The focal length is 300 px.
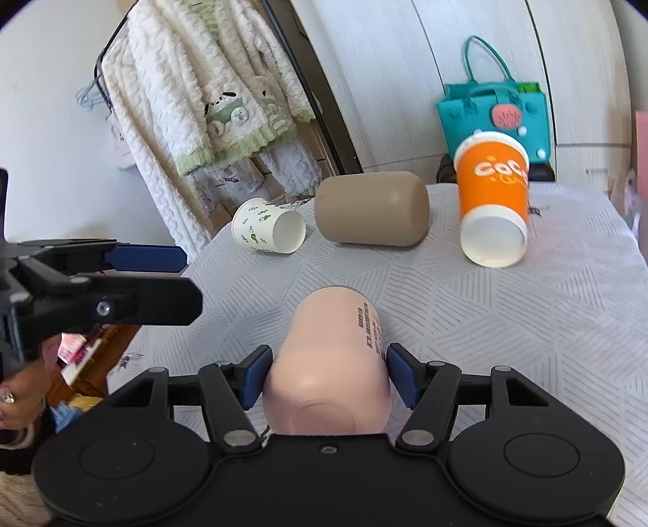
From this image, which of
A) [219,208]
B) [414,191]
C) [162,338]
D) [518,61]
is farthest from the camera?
[219,208]

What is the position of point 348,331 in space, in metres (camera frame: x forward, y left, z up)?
(0.135, -0.010, -0.022)

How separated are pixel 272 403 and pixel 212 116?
2.572 ft

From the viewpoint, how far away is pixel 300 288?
0.310 metres

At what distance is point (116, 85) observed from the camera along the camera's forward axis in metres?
0.630

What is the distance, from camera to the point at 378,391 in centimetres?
11.6

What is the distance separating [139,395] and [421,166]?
1027mm

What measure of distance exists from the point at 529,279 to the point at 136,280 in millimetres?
263

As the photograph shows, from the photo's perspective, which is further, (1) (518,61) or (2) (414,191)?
(1) (518,61)

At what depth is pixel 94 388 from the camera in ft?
2.531

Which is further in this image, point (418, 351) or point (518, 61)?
point (518, 61)

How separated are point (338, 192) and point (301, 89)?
735 mm

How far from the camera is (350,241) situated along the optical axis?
0.319m

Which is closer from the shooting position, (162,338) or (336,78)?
(162,338)

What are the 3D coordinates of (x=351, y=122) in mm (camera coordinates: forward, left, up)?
(899, -85, 532)

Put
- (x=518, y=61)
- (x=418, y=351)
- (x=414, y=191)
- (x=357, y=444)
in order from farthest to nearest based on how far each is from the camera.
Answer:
(x=518, y=61)
(x=414, y=191)
(x=418, y=351)
(x=357, y=444)

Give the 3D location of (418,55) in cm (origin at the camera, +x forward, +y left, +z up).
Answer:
(67.1, -27.4, 66.7)

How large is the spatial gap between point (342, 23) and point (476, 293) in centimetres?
90.4

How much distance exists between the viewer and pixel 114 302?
0.284 feet

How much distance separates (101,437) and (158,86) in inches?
30.95

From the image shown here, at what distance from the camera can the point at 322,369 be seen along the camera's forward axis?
115mm

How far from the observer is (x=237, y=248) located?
0.439 m

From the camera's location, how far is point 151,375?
3.14 inches
